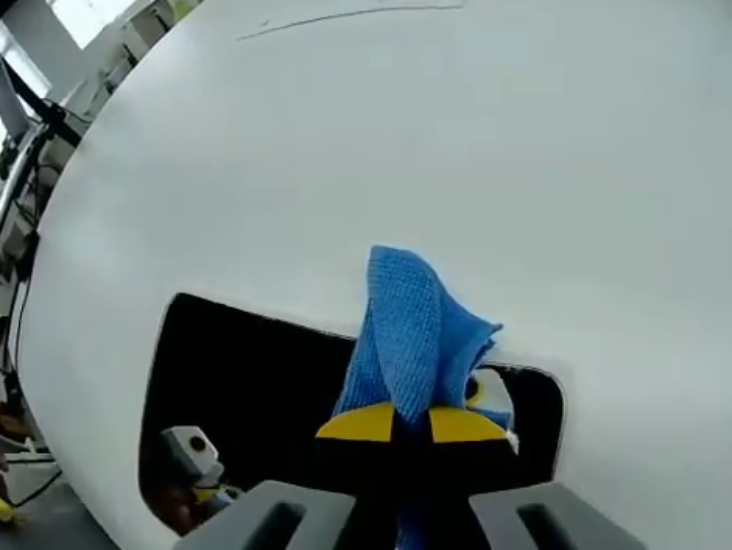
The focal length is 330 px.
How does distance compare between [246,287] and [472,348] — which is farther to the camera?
[246,287]

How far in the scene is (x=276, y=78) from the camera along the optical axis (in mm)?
260

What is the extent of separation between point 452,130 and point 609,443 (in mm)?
192

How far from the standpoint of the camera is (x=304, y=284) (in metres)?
0.171

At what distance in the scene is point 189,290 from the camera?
0.195 m

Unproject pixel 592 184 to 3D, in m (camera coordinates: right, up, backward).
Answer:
(0.124, 0.049, -0.144)

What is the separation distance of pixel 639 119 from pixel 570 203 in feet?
0.347

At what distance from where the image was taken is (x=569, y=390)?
0.117 meters

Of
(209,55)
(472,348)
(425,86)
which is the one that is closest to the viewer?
(472,348)

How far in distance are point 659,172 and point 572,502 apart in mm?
196

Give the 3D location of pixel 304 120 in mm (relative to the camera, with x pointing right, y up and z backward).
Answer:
(-48, 113, -221)

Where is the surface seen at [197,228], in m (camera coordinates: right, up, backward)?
(-0.123, 0.032, -0.213)

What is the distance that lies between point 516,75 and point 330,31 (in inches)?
8.03

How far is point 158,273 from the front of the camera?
0.694 ft

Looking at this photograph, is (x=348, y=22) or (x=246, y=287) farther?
(x=348, y=22)

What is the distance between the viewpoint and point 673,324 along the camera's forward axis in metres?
0.107

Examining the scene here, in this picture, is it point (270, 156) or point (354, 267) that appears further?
point (270, 156)

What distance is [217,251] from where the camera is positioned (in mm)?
199

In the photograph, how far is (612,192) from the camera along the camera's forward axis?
13.9 cm

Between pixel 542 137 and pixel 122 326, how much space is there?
329 millimetres

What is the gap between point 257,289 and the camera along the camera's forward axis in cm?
17.9

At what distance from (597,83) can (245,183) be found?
271 millimetres

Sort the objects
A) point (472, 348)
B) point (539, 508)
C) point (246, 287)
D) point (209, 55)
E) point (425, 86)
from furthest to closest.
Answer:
1. point (209, 55)
2. point (425, 86)
3. point (246, 287)
4. point (472, 348)
5. point (539, 508)
